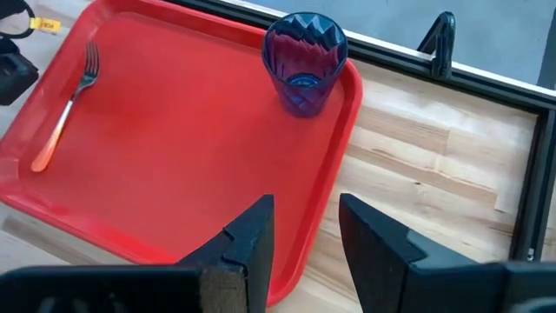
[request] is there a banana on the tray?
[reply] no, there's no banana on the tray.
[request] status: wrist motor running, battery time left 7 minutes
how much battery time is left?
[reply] there are 7 minutes of battery time left.
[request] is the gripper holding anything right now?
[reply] no, the gripper's jaws are open with nothing between them.
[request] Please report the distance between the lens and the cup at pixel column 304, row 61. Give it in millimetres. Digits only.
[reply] 370
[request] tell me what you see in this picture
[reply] an open black gripper is over a light wooden surface with a red tray that has a fork and a blue cup on it.
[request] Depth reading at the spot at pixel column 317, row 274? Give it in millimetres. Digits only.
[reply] 345
